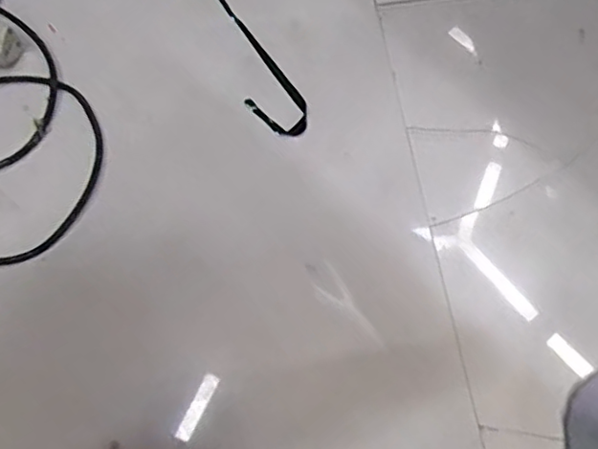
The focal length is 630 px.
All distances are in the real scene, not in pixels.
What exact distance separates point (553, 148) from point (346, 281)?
0.265 metres

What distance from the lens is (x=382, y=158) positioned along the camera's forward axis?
0.629 m

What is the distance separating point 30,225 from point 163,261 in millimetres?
128

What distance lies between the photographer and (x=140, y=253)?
613 mm

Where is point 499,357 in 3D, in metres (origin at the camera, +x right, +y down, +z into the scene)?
(0.172, 0.113, 0.537)

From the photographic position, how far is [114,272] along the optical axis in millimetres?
603

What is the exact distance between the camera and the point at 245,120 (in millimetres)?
656

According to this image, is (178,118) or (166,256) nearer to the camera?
(166,256)

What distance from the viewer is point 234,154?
0.651 metres

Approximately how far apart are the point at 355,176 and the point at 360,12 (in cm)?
20.5

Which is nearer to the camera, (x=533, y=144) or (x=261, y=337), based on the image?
(x=261, y=337)

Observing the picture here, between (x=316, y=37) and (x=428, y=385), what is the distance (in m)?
0.384

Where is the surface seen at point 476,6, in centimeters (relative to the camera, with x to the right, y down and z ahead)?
(20.4, -25.1, 70.1)

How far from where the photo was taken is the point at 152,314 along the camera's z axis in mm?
589

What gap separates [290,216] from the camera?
0.623m

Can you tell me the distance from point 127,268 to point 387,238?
24.3 cm

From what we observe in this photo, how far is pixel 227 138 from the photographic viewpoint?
0.659m

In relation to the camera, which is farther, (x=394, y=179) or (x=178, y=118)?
(x=178, y=118)

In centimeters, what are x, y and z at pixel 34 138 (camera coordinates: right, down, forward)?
(-26.5, -8.8, 65.6)

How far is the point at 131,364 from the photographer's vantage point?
0.573 metres

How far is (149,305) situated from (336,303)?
170mm
